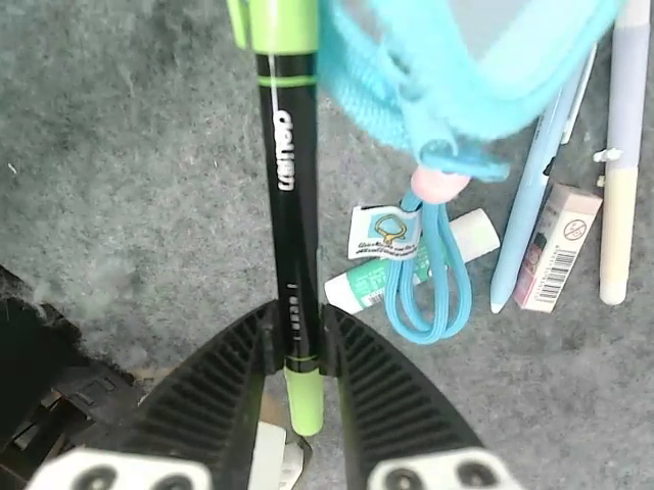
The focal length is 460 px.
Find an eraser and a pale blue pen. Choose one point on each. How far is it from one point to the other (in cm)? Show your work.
Eraser: at (557, 246), depth ~ 20.7 cm
Pale blue pen: at (536, 204), depth ~ 20.4 cm
Offset in the image plane ~ 2.1 cm
Depth offset = 20.7 - 20.4 = 0.3 cm
Straight-line distance = sqrt(offset in the image plane**2 + depth offset**2) = sqrt(2.1**2 + 0.3**2) = 2.1 cm
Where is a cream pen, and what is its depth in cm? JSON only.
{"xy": [615, 184], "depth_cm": 20.2}
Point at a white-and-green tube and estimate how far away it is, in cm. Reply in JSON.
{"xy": [470, 235], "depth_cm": 20.2}
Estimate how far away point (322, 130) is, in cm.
19.8
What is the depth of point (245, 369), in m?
0.103
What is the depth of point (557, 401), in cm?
26.1
